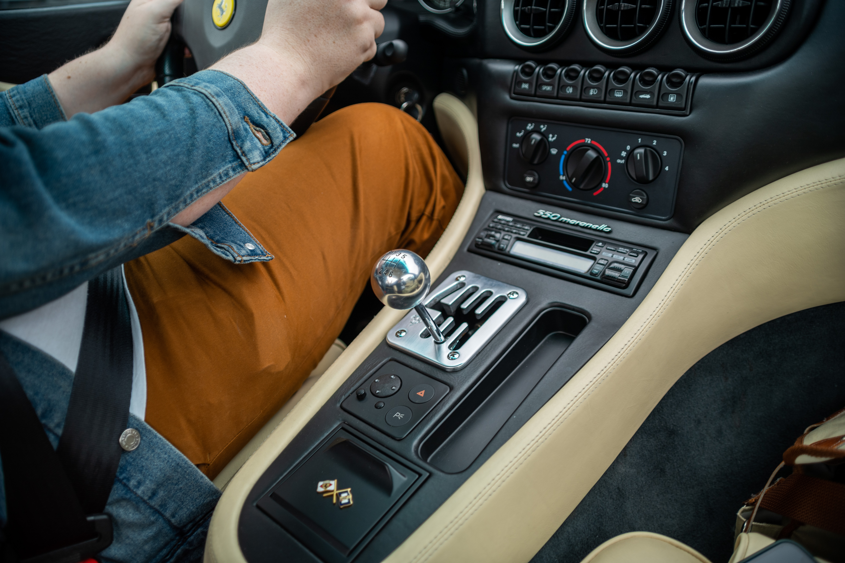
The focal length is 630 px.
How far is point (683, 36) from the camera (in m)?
0.641
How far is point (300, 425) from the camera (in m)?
0.612
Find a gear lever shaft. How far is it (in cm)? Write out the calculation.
Pixel: (405, 285)
Edge pixels: (384, 255), (442, 343)
Apparent span = sqrt((442 - 384)^2 + (343 - 255)^2) = 105 px
Actual span: about 9.2 cm
Depth = focal length * actual span / apparent span = 630 * 9.2 / 105 = 55.2 cm
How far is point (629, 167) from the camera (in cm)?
70.3
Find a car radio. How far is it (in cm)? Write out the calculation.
Pixel: (564, 252)
Edge pixels: (478, 231), (645, 270)
Apparent span = sqrt((645 - 478)^2 + (270 - 231)^2) = 171 px
Actual span: about 19.8 cm
Depth = focal length * actual span / apparent span = 630 * 19.8 / 171 = 72.9 cm
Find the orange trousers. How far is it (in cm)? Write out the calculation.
Pixel: (291, 294)
Edge pixels: (151, 425), (415, 121)
Apparent span = sqrt((415 - 151)^2 + (425 - 121)^2) = 403 px
Actual span: about 40.4 cm
Depth = focal length * actual span / apparent span = 630 * 40.4 / 403 = 63.2 cm
